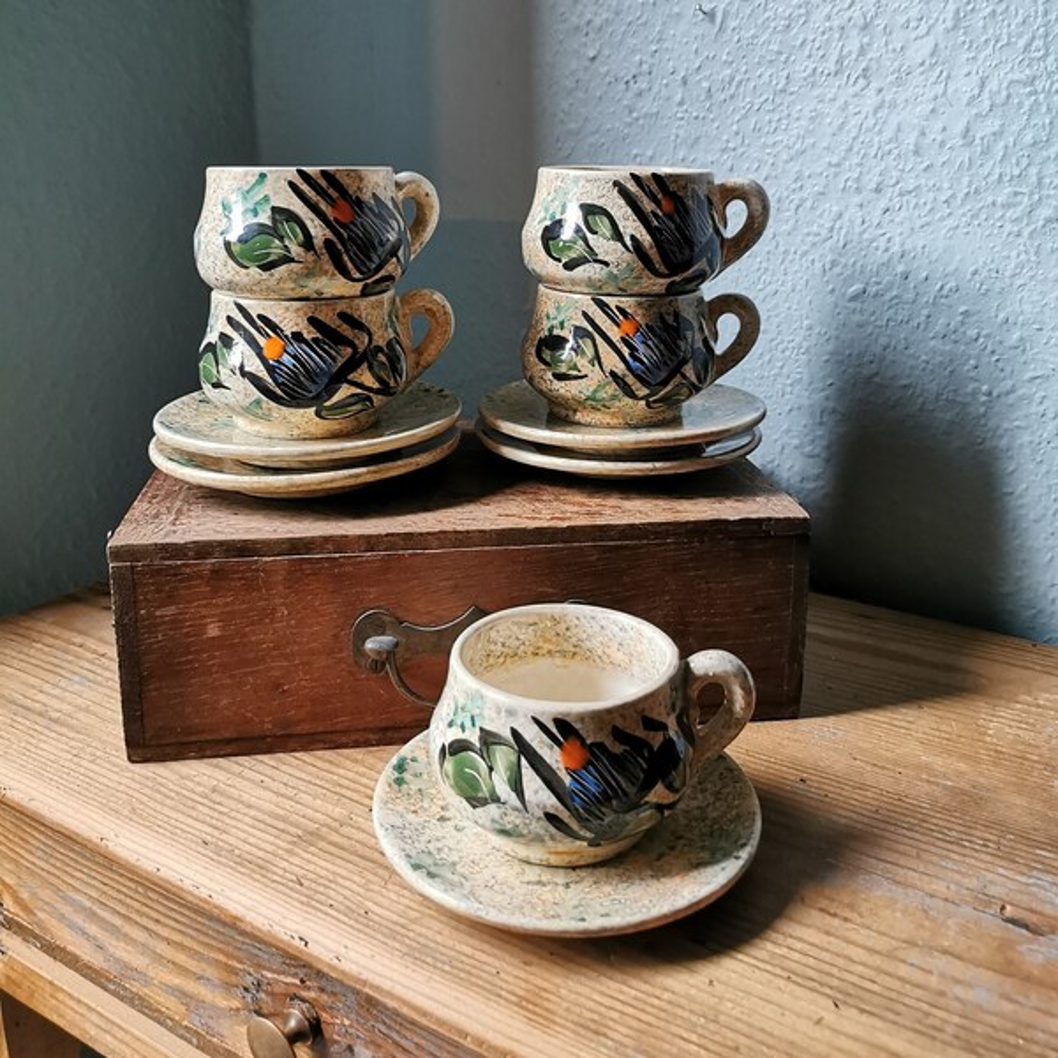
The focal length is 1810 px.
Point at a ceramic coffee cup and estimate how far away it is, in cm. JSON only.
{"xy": [575, 727], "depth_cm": 62.9}
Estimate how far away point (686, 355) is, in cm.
79.0
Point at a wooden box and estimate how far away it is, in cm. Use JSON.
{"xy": [427, 563], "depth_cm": 75.6}
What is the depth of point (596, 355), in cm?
78.6
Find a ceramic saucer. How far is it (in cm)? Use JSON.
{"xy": [568, 891], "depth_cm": 64.7}
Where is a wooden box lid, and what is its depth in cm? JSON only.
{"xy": [454, 515], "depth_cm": 77.0}
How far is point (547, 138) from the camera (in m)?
0.967
